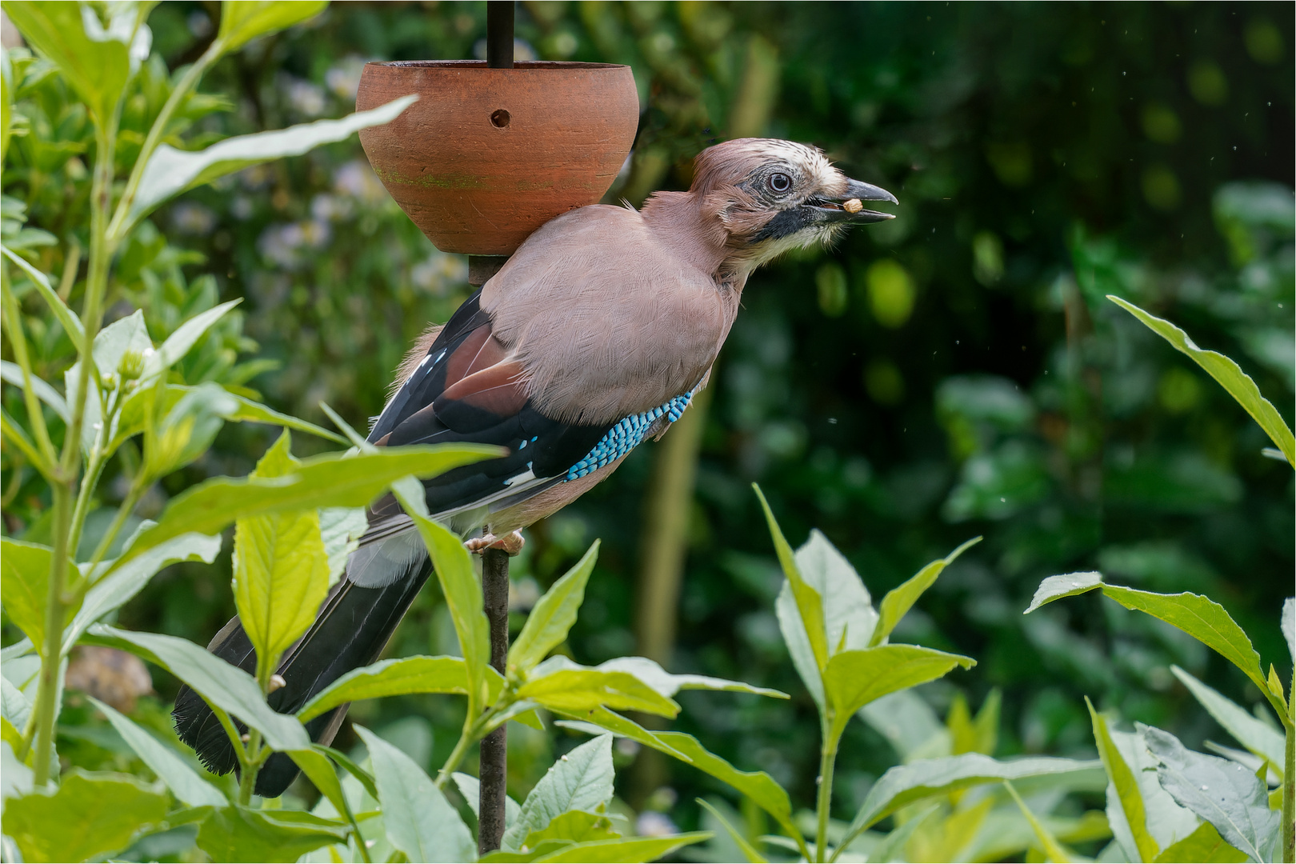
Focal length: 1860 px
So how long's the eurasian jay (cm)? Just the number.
36.8
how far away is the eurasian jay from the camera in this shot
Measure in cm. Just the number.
79.4
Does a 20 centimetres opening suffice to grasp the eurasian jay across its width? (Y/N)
Y.
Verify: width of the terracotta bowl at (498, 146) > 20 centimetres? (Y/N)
N.
